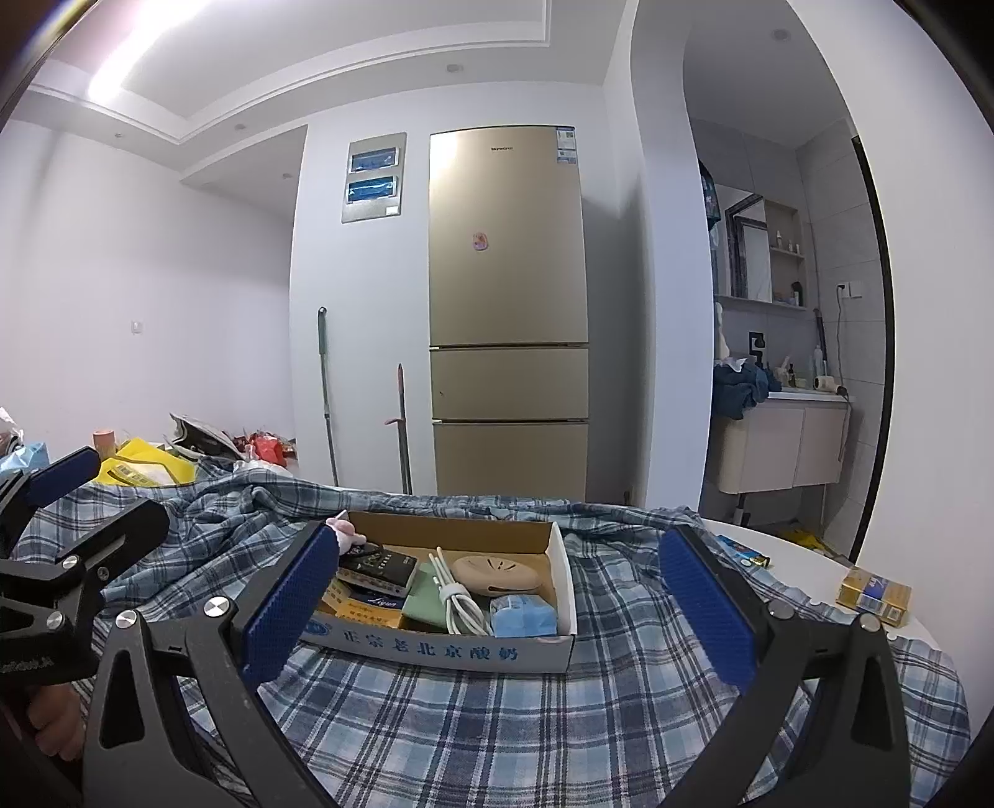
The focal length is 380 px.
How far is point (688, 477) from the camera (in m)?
1.32
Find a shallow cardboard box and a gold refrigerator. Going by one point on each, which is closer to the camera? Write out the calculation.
Shallow cardboard box: at (536, 545), depth ≈ 39.6 cm
Gold refrigerator: at (505, 231), depth ≈ 116.4 cm
Comparison: 39.6 < 116.4
Answer: shallow cardboard box
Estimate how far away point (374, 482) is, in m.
1.88
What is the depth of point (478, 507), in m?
0.51
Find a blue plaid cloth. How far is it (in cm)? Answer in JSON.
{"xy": [612, 730], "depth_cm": 16.5}
